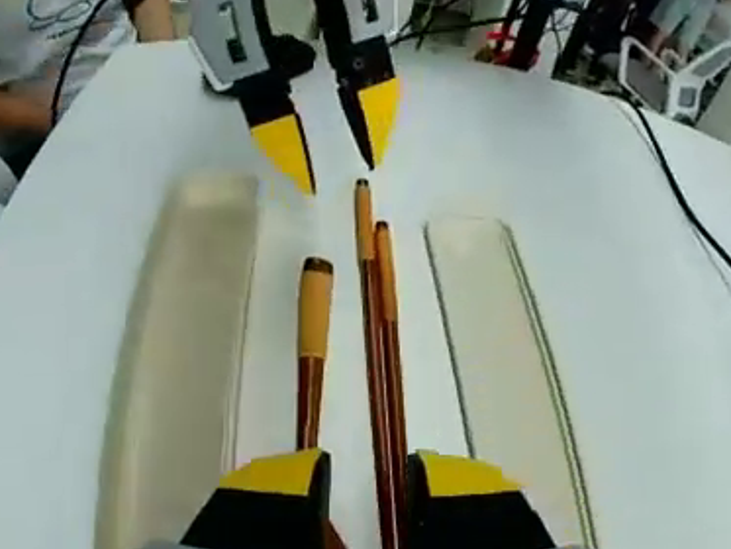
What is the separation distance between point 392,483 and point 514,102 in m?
0.34

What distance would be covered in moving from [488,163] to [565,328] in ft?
0.44

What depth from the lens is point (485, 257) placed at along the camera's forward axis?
22.8 cm

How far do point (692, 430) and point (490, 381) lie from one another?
146 mm

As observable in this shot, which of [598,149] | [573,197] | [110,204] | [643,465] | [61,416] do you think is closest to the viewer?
[61,416]

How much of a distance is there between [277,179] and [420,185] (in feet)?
0.29

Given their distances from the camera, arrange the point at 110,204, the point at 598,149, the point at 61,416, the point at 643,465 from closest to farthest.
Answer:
the point at 61,416 → the point at 643,465 → the point at 110,204 → the point at 598,149

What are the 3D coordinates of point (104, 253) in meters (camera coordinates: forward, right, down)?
(0.191, -0.141, -0.011)

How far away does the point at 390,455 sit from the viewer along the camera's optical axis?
15.6 cm

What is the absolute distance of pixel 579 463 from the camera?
163mm

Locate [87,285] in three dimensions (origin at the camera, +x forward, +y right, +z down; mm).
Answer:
(179, -145, 6)

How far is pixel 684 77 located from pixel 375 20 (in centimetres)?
192.3

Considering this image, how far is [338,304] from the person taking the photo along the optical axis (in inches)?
7.78

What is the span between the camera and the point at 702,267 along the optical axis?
264mm

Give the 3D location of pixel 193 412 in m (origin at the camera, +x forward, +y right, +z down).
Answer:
(0.155, -0.072, 0.058)

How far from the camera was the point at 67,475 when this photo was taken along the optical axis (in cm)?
12.7

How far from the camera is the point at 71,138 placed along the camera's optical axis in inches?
9.45

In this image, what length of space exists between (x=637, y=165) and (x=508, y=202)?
0.641 ft

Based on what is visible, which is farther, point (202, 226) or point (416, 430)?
point (202, 226)

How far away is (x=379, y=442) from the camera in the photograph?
16.1 cm

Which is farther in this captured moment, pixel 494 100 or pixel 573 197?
pixel 494 100

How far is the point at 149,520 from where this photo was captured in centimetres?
12.4

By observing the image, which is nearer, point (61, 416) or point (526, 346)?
point (61, 416)
